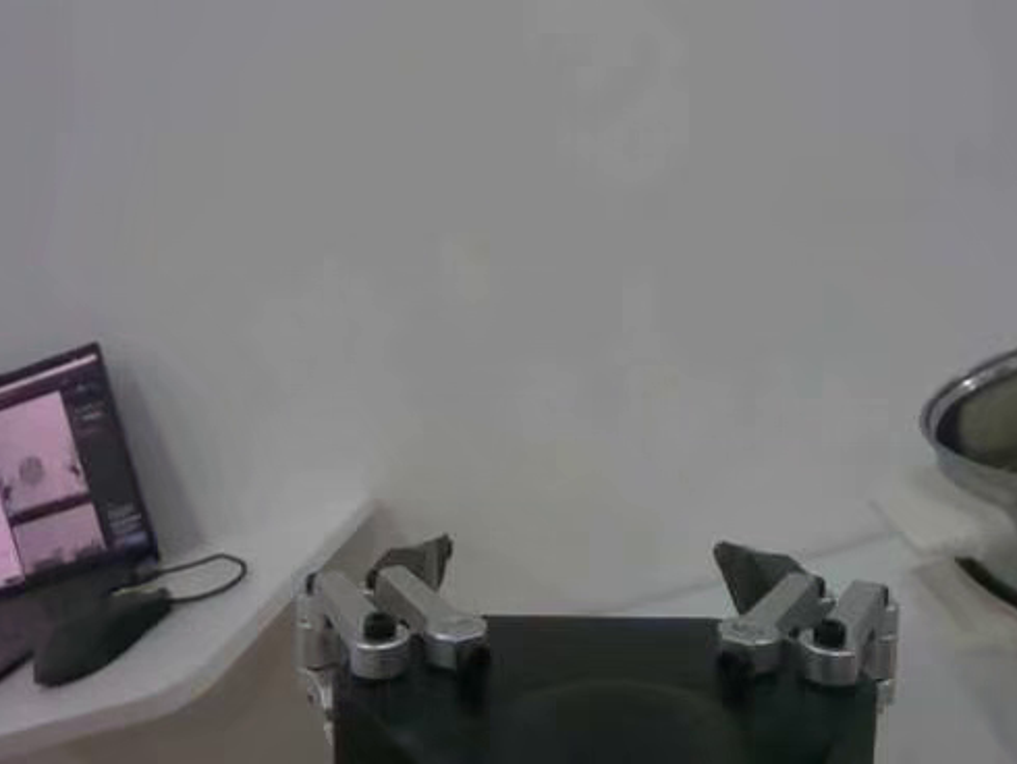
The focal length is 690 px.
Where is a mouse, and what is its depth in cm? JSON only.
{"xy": [92, 638], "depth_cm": 51.0}
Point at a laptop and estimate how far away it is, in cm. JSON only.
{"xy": [23, 534], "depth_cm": 76.6}
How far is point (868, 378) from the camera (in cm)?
68.4
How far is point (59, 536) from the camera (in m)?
0.76
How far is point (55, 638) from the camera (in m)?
0.51
